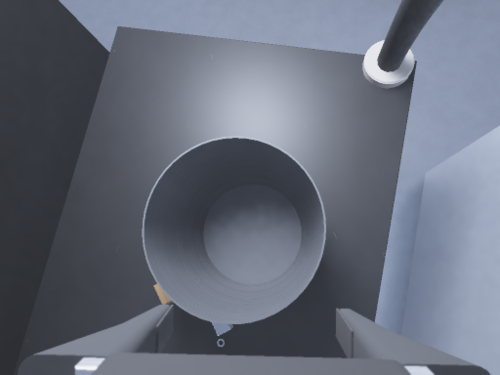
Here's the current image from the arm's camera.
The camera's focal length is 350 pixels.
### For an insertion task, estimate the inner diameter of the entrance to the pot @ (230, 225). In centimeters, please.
24.1 cm

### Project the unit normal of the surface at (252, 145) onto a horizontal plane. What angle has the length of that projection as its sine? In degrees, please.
89°

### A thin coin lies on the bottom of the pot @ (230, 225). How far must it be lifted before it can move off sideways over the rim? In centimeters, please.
19.0 cm

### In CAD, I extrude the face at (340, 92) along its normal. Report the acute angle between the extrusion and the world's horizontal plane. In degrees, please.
90°

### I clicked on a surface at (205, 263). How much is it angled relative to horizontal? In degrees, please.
69°

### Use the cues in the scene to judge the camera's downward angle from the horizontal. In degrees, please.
77°

